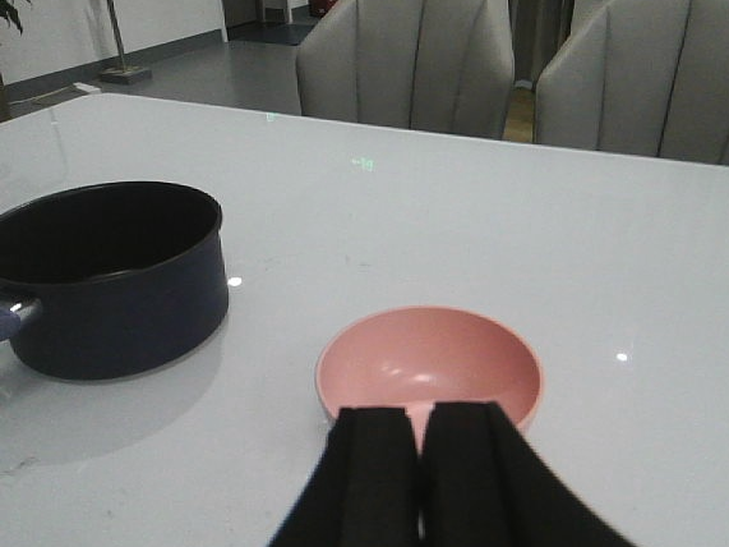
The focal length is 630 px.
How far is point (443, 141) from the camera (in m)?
0.891
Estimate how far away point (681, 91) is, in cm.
118.3
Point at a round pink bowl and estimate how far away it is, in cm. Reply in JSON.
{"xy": [413, 358], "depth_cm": 42.1}
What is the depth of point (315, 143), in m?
0.880
